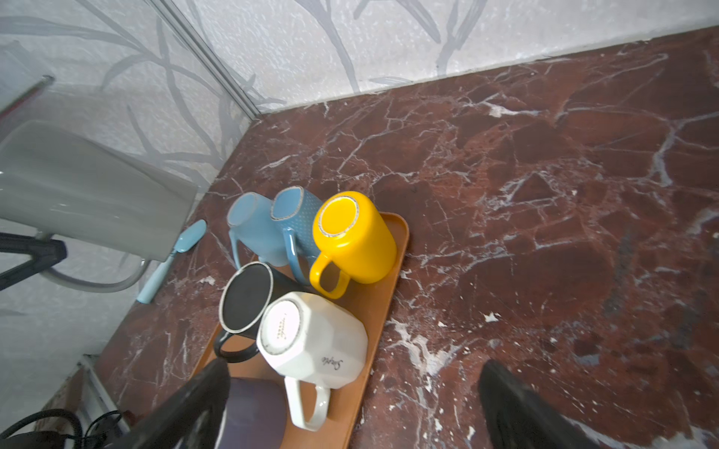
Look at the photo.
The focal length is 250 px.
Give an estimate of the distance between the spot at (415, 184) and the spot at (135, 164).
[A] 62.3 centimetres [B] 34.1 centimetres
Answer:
[B]
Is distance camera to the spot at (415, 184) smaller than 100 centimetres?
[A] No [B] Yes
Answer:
[B]
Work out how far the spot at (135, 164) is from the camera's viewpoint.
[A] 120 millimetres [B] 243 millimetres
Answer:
[B]
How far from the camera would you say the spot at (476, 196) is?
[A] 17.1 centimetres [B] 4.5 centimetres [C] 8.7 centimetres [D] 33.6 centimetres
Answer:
[D]
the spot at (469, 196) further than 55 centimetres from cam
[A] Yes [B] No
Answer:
[B]
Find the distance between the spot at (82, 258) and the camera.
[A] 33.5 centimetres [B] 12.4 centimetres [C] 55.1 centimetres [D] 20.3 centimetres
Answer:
[C]
